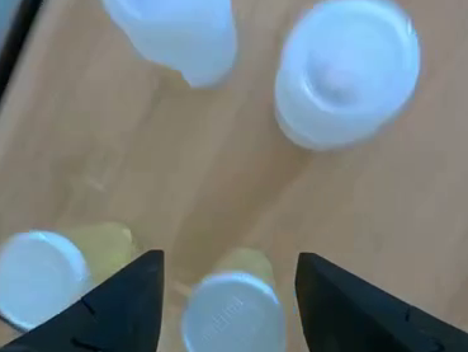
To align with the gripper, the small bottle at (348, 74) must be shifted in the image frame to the left.
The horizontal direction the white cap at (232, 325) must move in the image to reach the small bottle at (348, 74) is right.
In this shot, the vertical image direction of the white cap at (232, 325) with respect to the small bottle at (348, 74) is down.
